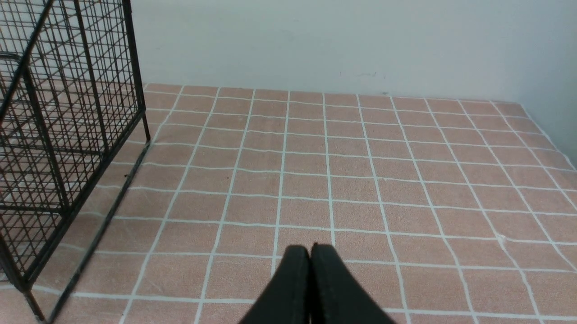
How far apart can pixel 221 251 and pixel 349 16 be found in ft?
1.13

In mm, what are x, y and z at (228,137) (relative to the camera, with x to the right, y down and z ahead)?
(-81, -38, 483)

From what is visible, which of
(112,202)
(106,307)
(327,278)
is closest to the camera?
(327,278)

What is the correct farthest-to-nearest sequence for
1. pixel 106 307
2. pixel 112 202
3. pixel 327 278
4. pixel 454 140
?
1. pixel 454 140
2. pixel 112 202
3. pixel 106 307
4. pixel 327 278

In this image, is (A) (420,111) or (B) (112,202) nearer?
(B) (112,202)

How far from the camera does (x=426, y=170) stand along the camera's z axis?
0.44 m

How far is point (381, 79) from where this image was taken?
0.57 meters

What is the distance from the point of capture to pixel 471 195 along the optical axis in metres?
0.41

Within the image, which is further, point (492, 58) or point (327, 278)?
point (492, 58)

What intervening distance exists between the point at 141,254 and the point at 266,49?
0.33 metres

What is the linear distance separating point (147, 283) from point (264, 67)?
0.35 m

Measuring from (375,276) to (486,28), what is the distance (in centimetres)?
38.2

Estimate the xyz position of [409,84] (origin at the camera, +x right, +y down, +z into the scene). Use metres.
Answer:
(0.158, -0.120, 0.577)

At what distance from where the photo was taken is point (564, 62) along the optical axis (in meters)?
0.55

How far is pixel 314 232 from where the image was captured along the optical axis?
0.35m

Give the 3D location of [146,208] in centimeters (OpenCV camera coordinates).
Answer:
(-13.9, 3.6, 37.8)

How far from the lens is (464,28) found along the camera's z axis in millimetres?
527

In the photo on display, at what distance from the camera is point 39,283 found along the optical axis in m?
0.30

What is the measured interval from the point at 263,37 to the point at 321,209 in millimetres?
272

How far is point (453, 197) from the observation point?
40.6 cm

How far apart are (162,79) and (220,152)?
19.6 cm

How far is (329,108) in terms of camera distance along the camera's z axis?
548mm

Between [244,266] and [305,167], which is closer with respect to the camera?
[244,266]
